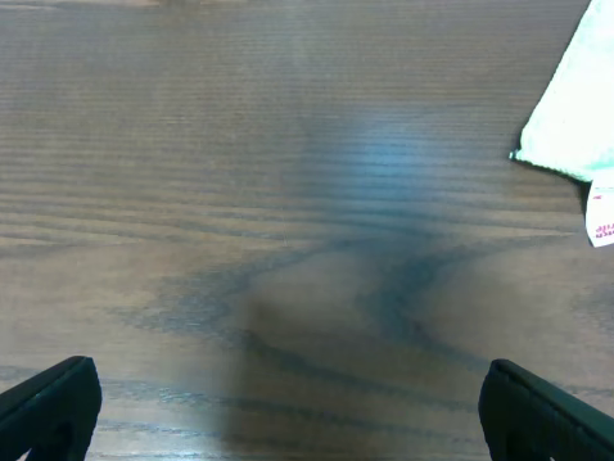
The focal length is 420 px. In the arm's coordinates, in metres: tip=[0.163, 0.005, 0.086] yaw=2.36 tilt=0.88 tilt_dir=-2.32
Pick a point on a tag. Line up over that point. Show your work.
Tag: at (612, 226)
Going straight down, the gripper lands at: (293, 398)
Gap right in the picture ≈ 0.162 m
Gap up in the picture ≈ 0.080 m
Picture right, in the arm's axes = (cos(yaw), sin(yaw)) = (cos(2.36), sin(2.36)) = (-0.710, 0.704)
Picture up, in the arm's axes = (-sin(yaw), cos(yaw)) = (-0.704, -0.710)
Move = gap right * picture right + gap up * picture up = 0.162 * (-0.710, 0.704) + 0.080 * (-0.704, -0.710) = (-0.171, 0.057) m
New position = tip + move = (0.163, 0.005) + (-0.171, 0.057) = (-0.008, 0.062) m
Distance to move = sqrt((-0.171)^2 + 0.057^2) = 0.180 m
Lined up before the move (within 0.02 m)? 0.180 >= 0.02, so no
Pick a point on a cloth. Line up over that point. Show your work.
Cloth: at (612, 117)
Going straight down, the gripper lands at: (293, 398)
Gap right in the picture ≈ 0.182 m
Gap up in the picture ≈ 0.148 m
Picture right, in the arm's axes = (cos(yaw), sin(yaw)) = (cos(2.36), sin(2.36)) = (-0.710, 0.704)
Picture up, in the arm's axes = (-sin(yaw), cos(yaw)) = (-0.704, -0.710)
Move = gap right * picture right + gap up * picture up = 0.182 * (-0.710, 0.704) + 0.148 * (-0.704, -0.710) = (-0.233, 0.023) m
New position = tip + move = (0.163, 0.005) + (-0.233, 0.023) = (-0.070, 0.028) m
Distance to move = sqrt((-0.233)^2 + 0.023^2) = 0.234 m
Lined up before the move (within 0.02 m)? 0.234 >= 0.02, so no
